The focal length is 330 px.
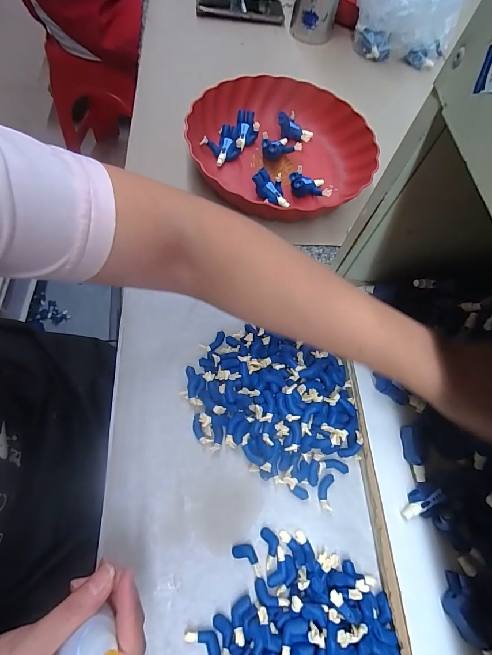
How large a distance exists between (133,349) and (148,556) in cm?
18.0

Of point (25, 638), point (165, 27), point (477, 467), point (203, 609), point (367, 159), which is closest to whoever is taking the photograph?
point (25, 638)

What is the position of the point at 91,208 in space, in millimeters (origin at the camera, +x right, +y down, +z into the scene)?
(-89, -69, 190)

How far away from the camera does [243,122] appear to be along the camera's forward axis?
463 mm

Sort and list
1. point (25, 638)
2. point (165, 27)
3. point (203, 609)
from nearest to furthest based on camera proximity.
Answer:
point (25, 638)
point (203, 609)
point (165, 27)

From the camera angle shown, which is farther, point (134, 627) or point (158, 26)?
point (158, 26)

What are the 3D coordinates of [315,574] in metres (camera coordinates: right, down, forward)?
(0.056, 0.198, 0.265)

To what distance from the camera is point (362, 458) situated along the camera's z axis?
1.006ft

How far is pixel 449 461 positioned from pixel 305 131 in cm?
45.2

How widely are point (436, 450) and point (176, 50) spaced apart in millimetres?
859

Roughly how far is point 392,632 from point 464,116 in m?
0.357

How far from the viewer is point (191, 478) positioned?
29.2 cm

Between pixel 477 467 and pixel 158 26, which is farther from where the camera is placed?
pixel 158 26

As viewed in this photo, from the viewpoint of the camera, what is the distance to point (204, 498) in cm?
28.7

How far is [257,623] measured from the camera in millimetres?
245

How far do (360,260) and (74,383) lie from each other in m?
0.346

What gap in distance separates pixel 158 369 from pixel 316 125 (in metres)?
0.416

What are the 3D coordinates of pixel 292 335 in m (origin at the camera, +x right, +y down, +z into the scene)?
(0.036, 0.007, 0.260)

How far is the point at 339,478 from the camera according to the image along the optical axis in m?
0.306

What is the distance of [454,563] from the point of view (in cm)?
27.4

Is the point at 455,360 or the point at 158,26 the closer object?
the point at 455,360

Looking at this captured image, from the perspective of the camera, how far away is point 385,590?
0.863 ft

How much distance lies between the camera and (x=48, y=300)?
1084 mm
